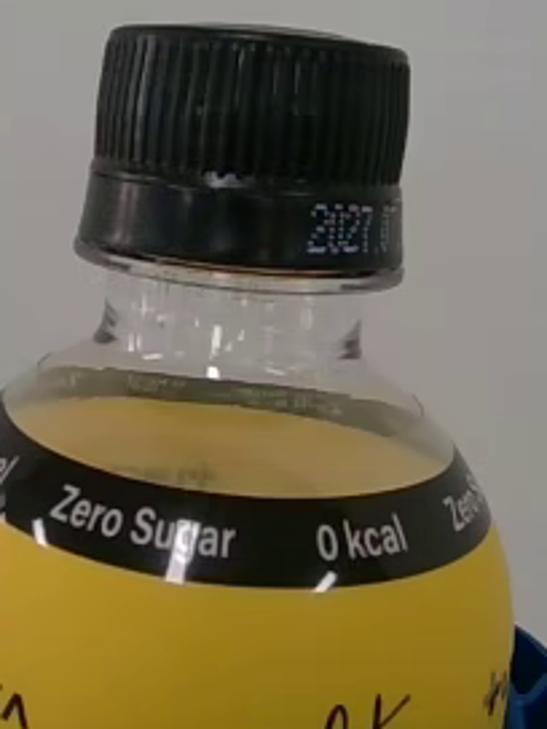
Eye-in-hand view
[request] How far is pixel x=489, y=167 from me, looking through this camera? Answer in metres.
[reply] 0.32 metres.
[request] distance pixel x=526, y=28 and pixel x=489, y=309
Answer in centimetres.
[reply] Roughly 8 centimetres.
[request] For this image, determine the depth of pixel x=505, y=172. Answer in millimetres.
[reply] 317 millimetres from the camera.
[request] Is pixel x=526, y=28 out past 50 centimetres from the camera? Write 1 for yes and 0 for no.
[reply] 0
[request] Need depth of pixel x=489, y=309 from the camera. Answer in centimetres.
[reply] Maybe 32 centimetres.
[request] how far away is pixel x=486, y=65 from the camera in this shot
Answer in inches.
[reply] I'd say 12 inches.
